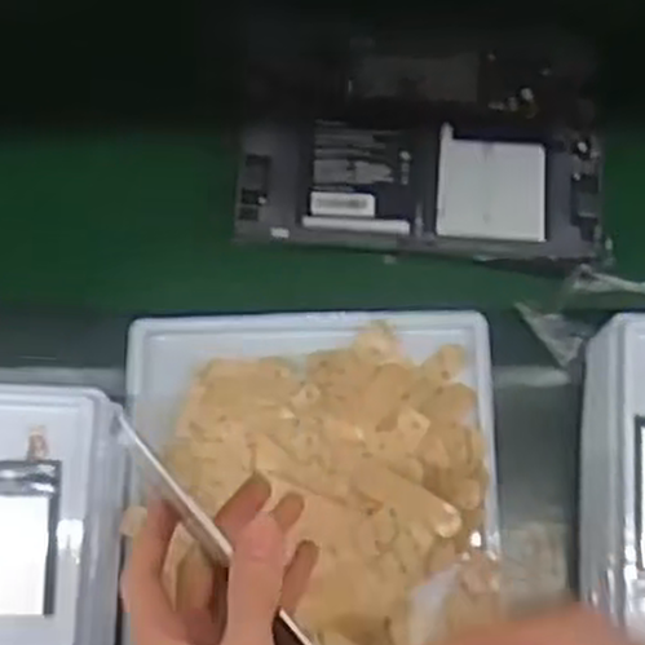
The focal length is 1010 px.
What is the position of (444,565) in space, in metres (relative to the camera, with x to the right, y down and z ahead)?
(0.078, 0.156, 0.644)

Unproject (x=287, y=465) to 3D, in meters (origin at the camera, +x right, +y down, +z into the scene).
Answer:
(-0.023, 0.094, 0.665)

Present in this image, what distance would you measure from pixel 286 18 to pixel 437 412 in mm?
313

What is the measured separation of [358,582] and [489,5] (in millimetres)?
425

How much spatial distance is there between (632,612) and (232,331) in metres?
0.31

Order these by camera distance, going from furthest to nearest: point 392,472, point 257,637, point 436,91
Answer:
point 436,91, point 392,472, point 257,637

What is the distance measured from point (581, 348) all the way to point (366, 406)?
154 mm

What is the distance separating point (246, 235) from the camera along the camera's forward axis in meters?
0.71

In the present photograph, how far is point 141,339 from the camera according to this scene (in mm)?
694

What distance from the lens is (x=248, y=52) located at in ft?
2.48

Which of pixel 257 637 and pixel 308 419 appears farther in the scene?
pixel 308 419

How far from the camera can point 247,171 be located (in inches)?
28.05

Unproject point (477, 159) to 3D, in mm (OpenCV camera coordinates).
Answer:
(111, -116, 725)

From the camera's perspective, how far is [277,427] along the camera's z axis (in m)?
0.67

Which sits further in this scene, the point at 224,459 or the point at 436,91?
the point at 436,91

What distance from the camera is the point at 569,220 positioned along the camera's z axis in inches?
28.00

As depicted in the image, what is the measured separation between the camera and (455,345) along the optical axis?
0.69 metres

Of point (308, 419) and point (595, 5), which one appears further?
point (595, 5)

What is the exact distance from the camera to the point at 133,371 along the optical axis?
0.69m

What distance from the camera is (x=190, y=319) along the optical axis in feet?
2.31

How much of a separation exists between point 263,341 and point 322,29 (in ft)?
0.79

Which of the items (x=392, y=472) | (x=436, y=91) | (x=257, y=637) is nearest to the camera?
(x=257, y=637)

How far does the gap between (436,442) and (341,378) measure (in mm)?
77
